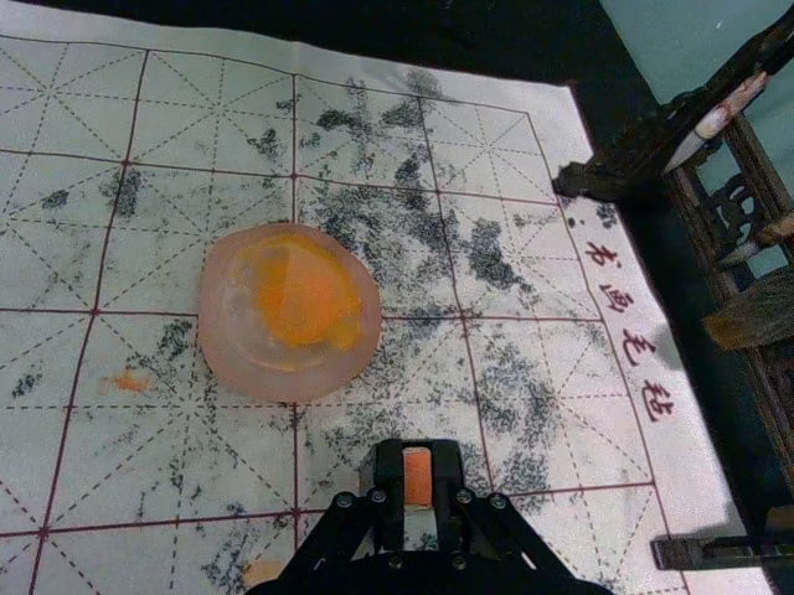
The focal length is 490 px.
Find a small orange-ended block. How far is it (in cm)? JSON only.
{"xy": [417, 465], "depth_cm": 15.8}
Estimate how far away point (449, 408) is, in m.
0.263
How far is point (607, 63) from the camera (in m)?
0.489
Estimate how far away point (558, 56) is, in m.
0.472
